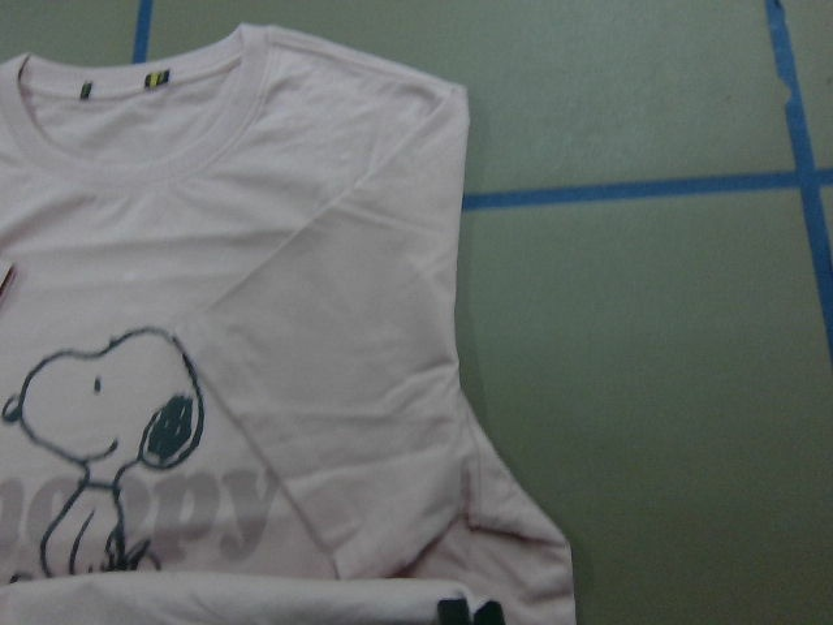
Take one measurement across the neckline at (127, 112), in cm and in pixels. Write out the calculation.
Physical span: about 17.2 cm
Edge pixels: (9, 129), (258, 95)
Apparent span = sqrt((258 - 9)^2 + (129 - 95)^2) = 251 px
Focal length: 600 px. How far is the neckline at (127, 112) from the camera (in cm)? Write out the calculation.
Distance = focal length * physical span / apparent span = 600 * 17.2 / 251 = 41.1 cm
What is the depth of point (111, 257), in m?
0.361
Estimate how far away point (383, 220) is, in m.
0.341
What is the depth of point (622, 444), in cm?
29.7
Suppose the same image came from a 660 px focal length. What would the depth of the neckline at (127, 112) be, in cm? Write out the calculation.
Distance = focal length * physical span / apparent span = 660 * 17.2 / 251 = 45.2 cm
